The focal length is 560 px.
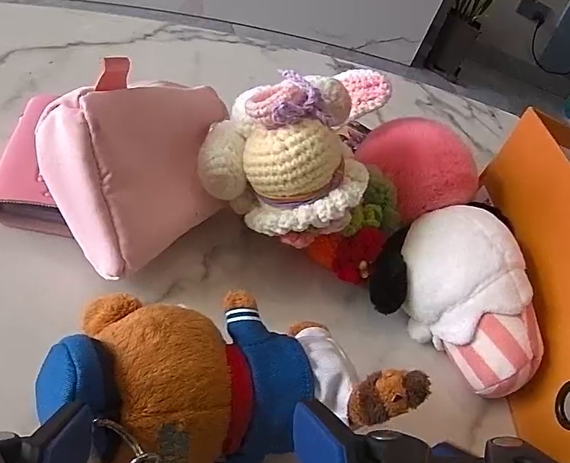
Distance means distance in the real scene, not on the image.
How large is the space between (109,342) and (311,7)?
1.524 m

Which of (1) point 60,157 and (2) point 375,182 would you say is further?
(2) point 375,182

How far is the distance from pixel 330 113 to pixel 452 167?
8.9 cm

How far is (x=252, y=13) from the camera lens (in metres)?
1.510

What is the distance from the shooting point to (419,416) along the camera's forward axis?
280 millimetres

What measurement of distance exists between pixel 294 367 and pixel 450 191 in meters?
0.165

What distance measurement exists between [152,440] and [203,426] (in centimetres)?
1.8

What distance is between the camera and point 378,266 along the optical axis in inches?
11.72

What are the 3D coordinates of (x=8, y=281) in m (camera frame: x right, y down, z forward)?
(-0.133, 0.023, 0.246)

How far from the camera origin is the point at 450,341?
286mm

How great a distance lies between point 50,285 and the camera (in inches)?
9.97

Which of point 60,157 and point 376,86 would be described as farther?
point 376,86

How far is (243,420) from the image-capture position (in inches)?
7.52

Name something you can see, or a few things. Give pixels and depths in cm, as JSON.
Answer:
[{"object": "pink ball", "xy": [417, 161], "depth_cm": 31.4}, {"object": "pink pouch", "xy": [119, 169], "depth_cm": 23.6}, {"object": "bear plush", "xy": [194, 377], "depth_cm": 18.0}, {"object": "ice-cream plush", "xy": [469, 296], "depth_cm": 27.7}, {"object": "crochet doll", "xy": [291, 161], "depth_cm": 25.5}]

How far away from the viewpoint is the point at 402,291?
29.4cm

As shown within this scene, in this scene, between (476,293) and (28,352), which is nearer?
(28,352)

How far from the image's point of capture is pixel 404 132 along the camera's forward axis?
12.70 inches

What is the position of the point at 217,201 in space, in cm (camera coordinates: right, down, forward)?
(-3.6, -1.6, 29.7)
